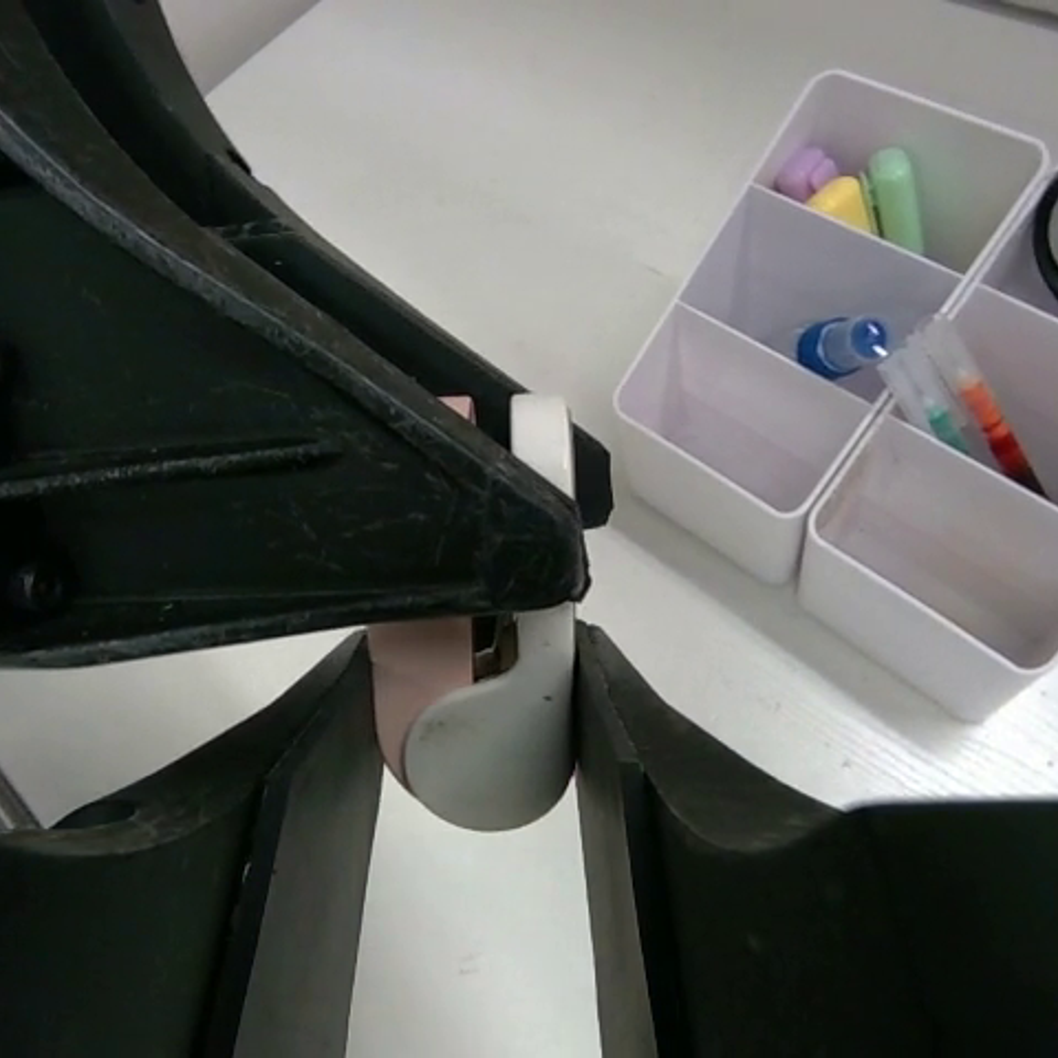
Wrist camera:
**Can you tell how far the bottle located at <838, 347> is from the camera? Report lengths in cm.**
31.0 cm

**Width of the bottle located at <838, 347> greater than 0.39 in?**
yes

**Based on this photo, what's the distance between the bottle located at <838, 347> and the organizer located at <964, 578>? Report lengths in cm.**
11.7 cm

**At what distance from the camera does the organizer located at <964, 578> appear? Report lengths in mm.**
354 mm

